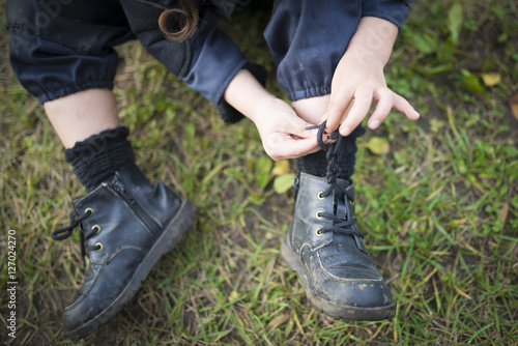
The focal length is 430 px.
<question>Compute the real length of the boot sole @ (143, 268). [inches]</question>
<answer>About 7.1 inches</answer>
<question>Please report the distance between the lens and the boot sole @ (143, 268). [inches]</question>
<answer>About 16.7 inches</answer>
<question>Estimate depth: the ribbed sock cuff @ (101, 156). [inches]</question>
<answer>About 16.4 inches</answer>
